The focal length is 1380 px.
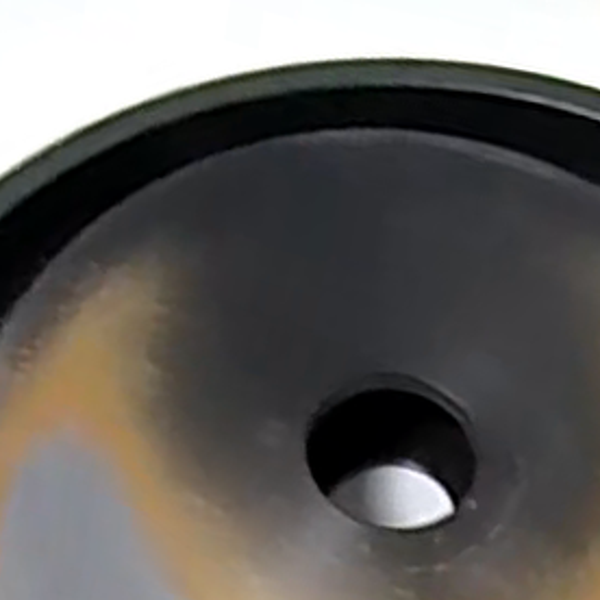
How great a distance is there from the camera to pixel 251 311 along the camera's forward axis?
319 millimetres

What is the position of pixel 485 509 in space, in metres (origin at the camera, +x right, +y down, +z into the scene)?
(0.040, 0.045, 0.294)

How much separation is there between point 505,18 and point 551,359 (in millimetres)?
192

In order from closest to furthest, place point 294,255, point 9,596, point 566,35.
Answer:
1. point 9,596
2. point 294,255
3. point 566,35

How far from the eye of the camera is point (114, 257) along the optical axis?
33.0 centimetres

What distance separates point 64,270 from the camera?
32.8cm

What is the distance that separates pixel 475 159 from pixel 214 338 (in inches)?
3.26

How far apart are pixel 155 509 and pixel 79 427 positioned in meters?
0.026

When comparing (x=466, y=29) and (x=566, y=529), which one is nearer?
(x=566, y=529)

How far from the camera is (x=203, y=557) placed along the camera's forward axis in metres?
0.287

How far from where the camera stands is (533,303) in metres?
0.323

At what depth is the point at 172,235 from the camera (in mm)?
333

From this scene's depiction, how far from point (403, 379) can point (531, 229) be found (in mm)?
54

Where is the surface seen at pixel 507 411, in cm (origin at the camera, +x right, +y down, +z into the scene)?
(4.6, 2.5, 30.6)

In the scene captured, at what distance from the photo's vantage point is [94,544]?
0.945 feet

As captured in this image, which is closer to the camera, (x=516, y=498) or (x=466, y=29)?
(x=516, y=498)

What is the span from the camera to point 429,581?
28.3 centimetres

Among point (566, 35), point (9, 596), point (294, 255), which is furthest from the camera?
point (566, 35)

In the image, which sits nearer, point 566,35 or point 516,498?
point 516,498

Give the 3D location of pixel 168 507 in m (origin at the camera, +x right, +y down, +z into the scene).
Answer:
(-0.028, 0.044, 0.293)

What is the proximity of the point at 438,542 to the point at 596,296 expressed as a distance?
0.075m

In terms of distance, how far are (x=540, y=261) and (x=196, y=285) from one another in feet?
0.267

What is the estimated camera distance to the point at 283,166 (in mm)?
343
